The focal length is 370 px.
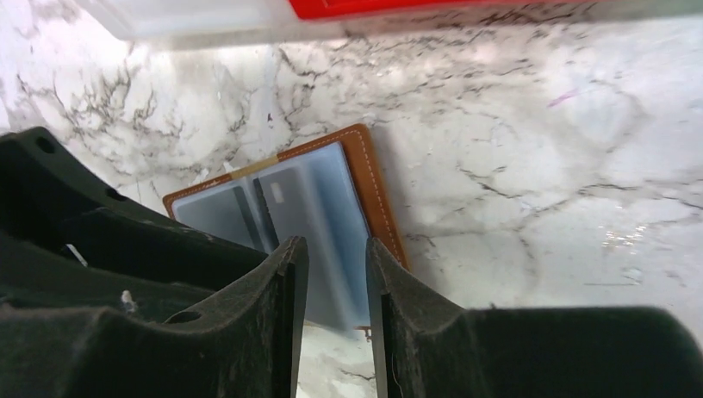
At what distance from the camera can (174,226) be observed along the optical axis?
16.8cm

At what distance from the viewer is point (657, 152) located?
13.8 centimetres

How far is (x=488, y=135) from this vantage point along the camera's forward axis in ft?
0.53

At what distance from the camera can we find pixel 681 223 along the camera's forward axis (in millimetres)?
140

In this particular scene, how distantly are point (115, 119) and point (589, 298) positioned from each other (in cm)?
31.5

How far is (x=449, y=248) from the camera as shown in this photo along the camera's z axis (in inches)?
7.18

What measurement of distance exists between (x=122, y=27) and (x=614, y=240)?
25.8cm

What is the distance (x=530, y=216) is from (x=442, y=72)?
0.242 ft

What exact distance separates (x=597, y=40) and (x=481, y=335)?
151 millimetres

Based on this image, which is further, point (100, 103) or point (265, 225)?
point (100, 103)

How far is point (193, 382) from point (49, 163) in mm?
146

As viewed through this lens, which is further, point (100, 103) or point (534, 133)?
point (100, 103)

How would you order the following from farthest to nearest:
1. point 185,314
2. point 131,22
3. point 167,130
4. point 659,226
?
1. point 167,130
2. point 131,22
3. point 659,226
4. point 185,314

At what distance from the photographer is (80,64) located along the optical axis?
274 mm

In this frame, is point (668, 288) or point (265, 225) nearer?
point (668, 288)

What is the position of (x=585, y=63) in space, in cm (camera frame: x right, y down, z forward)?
(8.9, -5.2, 14.1)

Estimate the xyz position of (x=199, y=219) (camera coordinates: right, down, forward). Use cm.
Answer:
(-9.4, 1.3, 23.0)

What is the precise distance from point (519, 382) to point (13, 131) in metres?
0.46

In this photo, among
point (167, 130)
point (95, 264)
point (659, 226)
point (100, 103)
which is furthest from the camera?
point (100, 103)

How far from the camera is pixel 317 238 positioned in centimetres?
19.0

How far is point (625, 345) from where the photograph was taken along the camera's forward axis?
0.03 meters

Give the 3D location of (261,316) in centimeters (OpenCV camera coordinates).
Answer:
(-1.8, 2.4, 7.6)

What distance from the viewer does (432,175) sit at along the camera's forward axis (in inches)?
7.00
